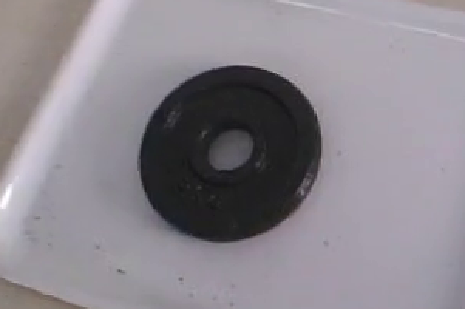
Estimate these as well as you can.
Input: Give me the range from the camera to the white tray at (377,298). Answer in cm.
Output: 34.4
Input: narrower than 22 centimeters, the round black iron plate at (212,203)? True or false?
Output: true
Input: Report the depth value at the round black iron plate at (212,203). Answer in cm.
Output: 36.5
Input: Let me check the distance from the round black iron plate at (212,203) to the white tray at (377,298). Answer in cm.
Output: 8.9
